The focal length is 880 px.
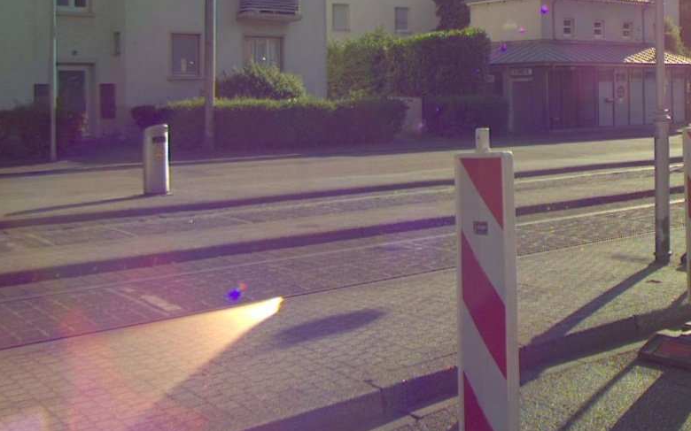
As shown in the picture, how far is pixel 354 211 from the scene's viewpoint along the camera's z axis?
1131cm

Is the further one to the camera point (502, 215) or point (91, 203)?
point (91, 203)

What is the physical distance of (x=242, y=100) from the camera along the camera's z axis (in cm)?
2476

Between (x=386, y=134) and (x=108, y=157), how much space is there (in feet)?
29.5

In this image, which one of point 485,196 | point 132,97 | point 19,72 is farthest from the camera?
point 132,97

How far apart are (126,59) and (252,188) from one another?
1431 cm

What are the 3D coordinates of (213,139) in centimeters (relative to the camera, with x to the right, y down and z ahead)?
(-353, -202, 2436)

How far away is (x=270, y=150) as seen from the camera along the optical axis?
2427 centimetres

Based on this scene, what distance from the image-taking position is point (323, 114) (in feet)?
85.0

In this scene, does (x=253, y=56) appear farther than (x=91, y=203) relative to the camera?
Yes

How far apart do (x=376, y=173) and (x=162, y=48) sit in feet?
43.1

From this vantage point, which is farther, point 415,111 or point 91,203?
point 415,111

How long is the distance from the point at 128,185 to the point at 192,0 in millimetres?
13501

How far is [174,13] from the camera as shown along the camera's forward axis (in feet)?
91.4

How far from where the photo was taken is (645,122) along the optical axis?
3516 cm

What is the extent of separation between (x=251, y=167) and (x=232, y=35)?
36.0 feet

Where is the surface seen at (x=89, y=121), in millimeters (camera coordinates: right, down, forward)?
(-7708, -2795, 27673)

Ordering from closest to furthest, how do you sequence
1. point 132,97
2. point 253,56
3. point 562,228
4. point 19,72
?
point 562,228
point 19,72
point 132,97
point 253,56

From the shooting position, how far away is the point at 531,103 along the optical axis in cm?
3401

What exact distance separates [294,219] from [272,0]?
64.2ft

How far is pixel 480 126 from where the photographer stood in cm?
3014

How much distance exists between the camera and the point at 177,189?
14.5m

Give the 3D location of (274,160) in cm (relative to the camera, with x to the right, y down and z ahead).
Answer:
(-167, -129, 2142)
